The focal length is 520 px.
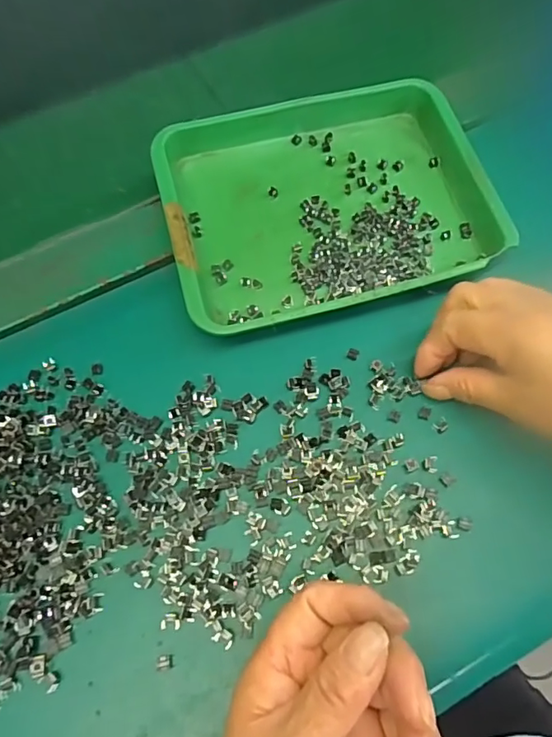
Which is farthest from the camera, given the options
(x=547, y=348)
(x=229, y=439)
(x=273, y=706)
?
(x=229, y=439)

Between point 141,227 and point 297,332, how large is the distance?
14.2 cm

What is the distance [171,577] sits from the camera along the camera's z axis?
0.269m

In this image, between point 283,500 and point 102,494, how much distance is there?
0.101 m

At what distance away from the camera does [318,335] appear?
0.326 m

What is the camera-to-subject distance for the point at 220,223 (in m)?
0.362

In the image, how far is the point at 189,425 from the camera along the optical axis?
306 mm

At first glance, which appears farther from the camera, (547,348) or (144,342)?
(144,342)

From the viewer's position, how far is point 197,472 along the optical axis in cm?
29.4

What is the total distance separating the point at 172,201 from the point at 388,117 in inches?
7.12

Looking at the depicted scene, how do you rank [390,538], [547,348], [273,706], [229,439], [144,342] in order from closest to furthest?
[273,706] < [547,348] < [390,538] < [229,439] < [144,342]

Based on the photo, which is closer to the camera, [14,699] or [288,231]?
[14,699]

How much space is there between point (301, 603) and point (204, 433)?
11.4 cm

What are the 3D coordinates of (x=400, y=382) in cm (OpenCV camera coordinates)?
(7.6, 0.9, 31.4)

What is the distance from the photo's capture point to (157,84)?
0.438 meters

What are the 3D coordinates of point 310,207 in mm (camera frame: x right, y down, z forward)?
(24, -112, 360)

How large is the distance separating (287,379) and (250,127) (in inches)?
7.67

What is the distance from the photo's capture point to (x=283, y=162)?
1.244ft

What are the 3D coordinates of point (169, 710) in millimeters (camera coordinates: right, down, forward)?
(-51, 164, 250)

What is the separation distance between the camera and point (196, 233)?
35.8cm

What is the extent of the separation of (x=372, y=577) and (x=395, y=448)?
71 millimetres

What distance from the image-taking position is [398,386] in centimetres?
31.2

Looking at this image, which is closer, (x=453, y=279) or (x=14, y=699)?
(x=14, y=699)
